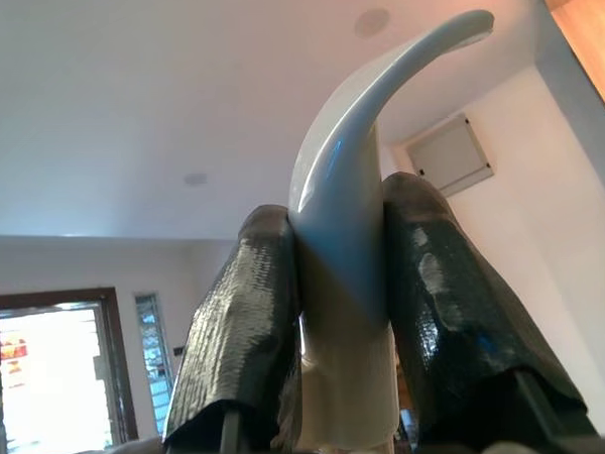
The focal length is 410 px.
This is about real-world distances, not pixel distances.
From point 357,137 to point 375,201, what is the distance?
1.3 centimetres

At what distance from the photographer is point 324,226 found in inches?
3.01

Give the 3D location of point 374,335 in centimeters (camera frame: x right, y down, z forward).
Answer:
(1.5, 2.3, 8.6)

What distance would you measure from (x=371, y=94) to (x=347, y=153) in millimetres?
11

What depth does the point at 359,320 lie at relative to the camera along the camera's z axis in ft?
0.273

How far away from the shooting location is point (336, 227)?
76 millimetres

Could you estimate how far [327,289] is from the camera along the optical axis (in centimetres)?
8.2

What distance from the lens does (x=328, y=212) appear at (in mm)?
76

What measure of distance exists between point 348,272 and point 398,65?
3.9 cm

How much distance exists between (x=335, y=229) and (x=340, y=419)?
0.046 metres

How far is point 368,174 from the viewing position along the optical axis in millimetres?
76

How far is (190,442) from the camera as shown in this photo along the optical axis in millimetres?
86

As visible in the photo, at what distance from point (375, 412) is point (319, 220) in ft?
0.153

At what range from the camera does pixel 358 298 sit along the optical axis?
0.267ft

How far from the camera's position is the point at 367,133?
0.074 metres

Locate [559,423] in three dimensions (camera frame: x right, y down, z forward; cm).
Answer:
(5.0, 3.8, 7.9)

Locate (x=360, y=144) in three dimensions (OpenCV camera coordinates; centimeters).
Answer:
(1.0, -1.5, 7.4)
